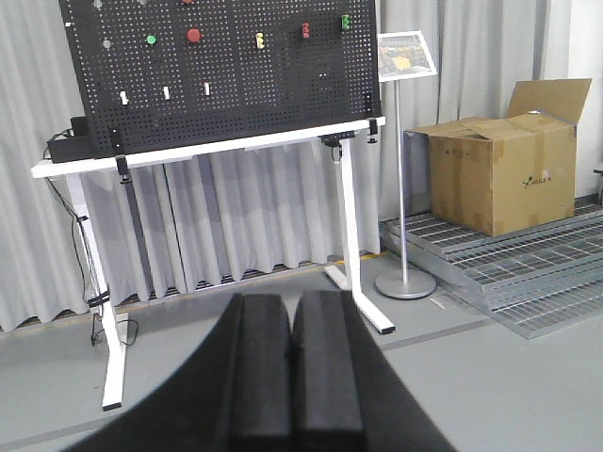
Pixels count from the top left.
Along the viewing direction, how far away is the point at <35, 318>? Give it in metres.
I'd estimate 2.277 metres.
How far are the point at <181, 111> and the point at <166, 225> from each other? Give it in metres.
I'd say 0.879 metres.
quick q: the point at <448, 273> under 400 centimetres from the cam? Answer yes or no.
yes
